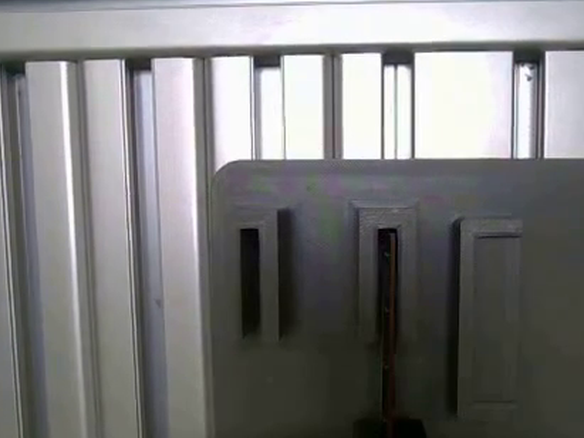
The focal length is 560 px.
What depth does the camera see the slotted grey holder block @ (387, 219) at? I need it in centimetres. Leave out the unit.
15.1
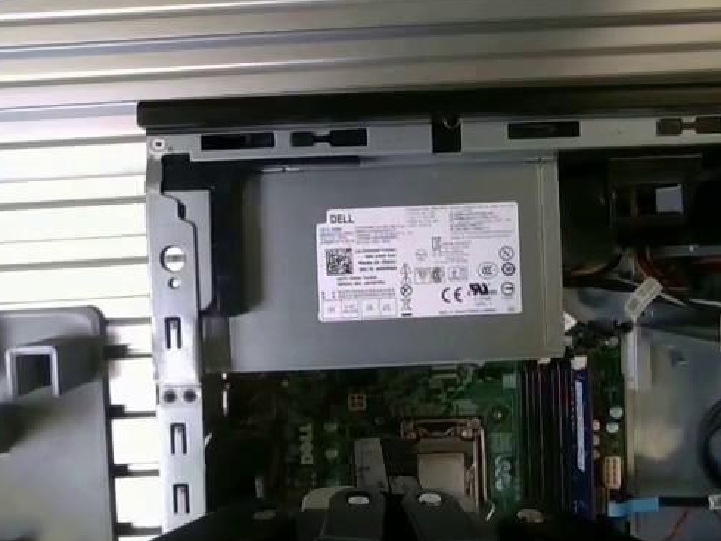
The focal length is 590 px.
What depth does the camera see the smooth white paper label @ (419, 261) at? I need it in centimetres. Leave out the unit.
22.5
